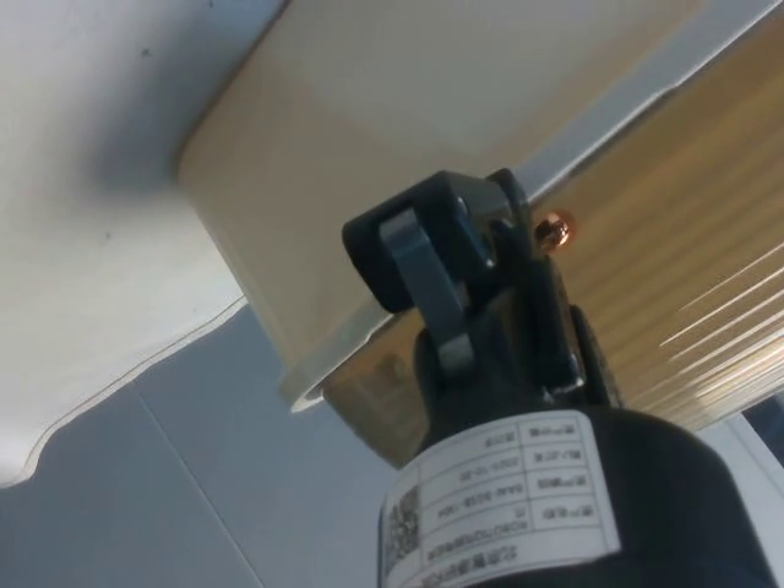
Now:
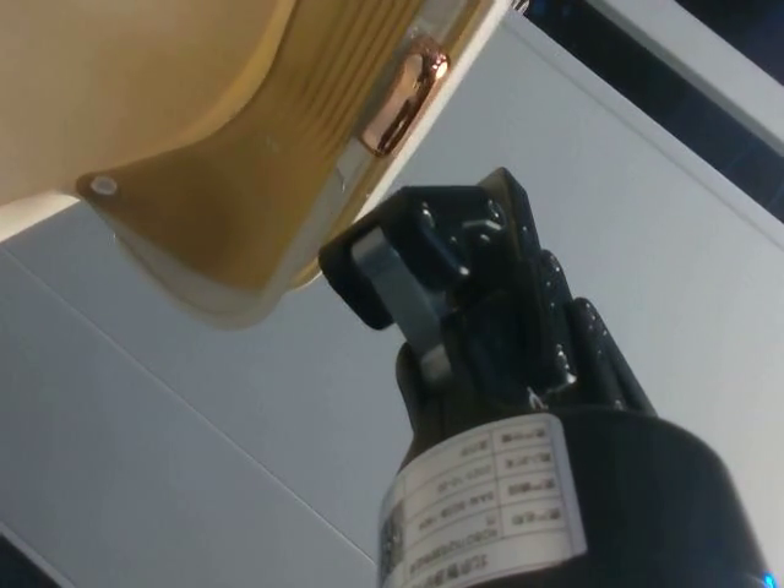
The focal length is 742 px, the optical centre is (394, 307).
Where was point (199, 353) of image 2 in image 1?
[231, 429]
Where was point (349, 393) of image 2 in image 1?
[360, 509]
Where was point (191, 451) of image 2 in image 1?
[191, 522]
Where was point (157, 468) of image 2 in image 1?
[152, 530]
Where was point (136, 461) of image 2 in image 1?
[134, 517]
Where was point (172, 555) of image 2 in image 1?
out of view
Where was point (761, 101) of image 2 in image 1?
out of view
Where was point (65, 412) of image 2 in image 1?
[83, 449]
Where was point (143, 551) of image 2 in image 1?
out of view
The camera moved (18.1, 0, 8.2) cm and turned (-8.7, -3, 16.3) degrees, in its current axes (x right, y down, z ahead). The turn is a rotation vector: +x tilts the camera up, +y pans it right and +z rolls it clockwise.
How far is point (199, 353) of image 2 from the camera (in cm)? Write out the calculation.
Same point in image 1: (231, 429)
Lens distortion: small
Corrected for the turn = (231, 429) rotated by (8.7, 3, -16.3) degrees = (297, 350)
Disparity in x = 297 − 199 = 98 px
Pixels from centre = 297 − 394 = -97 px
Depth = (focal length × move right − pixels from centre × move ahead) / disparity = (742 × 18.1 − (-97) × 8.2) / 98 = (13430.2 − (-795.4)) / 98 = 14225.6 / 98 = 145.2 cm
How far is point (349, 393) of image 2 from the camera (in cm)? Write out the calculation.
Same point in image 1: (360, 509)
Lens distortion: small
Corrected for the turn = (360, 509) rotated by (8.7, 3, -16.3) degrees = (440, 389)
Disparity in x = 440 − 349 = 91 px
Pixels from centre = 440 − 394 = 46 px
Depth = (focal length × move right − pixels from centre × move ahead) / disparity = (742 × 18.1 − 46 × 8.2) / 91 = (13430.2 − 377.2) / 91 = 13053 / 91 = 143.4 cm
